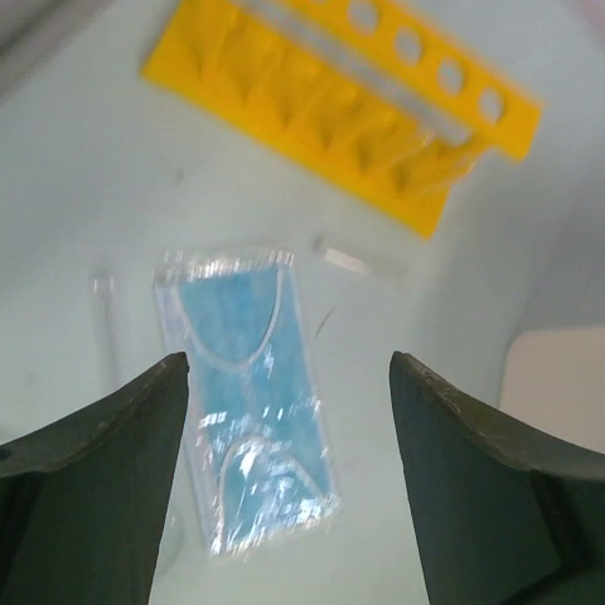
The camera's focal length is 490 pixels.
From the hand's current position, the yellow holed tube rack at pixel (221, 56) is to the left.
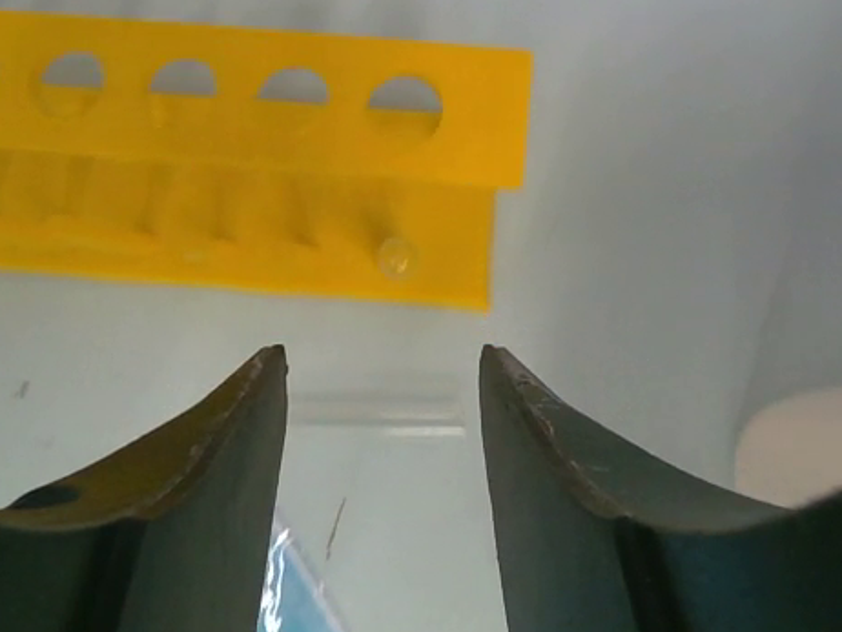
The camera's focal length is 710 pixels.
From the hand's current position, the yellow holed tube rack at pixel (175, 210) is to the left.
